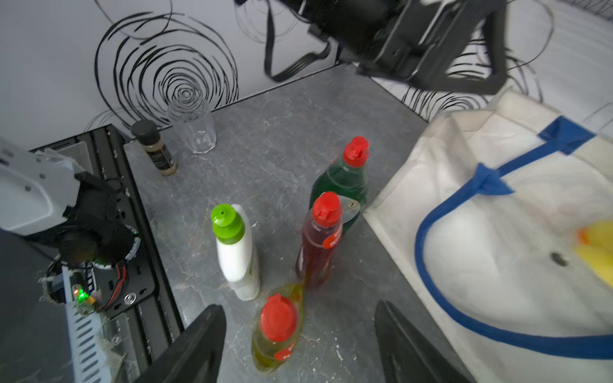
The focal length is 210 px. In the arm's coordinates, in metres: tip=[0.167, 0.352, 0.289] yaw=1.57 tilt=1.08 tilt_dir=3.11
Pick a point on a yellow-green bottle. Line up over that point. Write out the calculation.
Yellow-green bottle: at (277, 334)
Going straight down, the gripper lands at: (295, 328)
Error right in the image ≈ -0.014 m
Error up in the image ≈ -0.003 m
Image right, in the arm's axes = (cos(yaw), sin(yaw)) = (cos(1.57), sin(1.57)) = (0.001, 1.000)
Image up, in the arm's axes = (-sin(yaw), cos(yaw)) = (-1.000, 0.001)
Move = error right · image right + error up · image up = -0.014 · (0.001, 1.000) + (-0.003) · (-1.000, 0.001) = (0.003, -0.014) m
New position = tip + move = (0.167, 0.352) + (0.003, -0.014) = (0.170, 0.338) m
Distance to move = √(0.003² + (-0.014)²) = 0.014 m
Lined up to begin with (within 0.02 m)? 0.014 < 0.02, so yes
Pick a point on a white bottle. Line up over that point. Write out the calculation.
White bottle: at (237, 252)
Going straight down, the gripper lands at: (295, 328)
Error right in the image ≈ -0.062 m
Error up in the image ≈ 0.067 m
Image right, in the arm's axes = (cos(yaw), sin(yaw)) = (cos(1.57), sin(1.57)) = (0.001, 1.000)
Image up, in the arm's axes = (-sin(yaw), cos(yaw)) = (-1.000, 0.001)
Move = error right · image right + error up · image up = -0.062 · (0.001, 1.000) + 0.067 · (-1.000, 0.001) = (-0.067, -0.062) m
New position = tip + move = (0.167, 0.352) + (-0.067, -0.062) = (0.100, 0.290) m
Distance to move = √((-0.067)² + (-0.062)²) = 0.091 m
Lined up to begin with (within 0.02 m)? 0.091 ≥ 0.02, so no
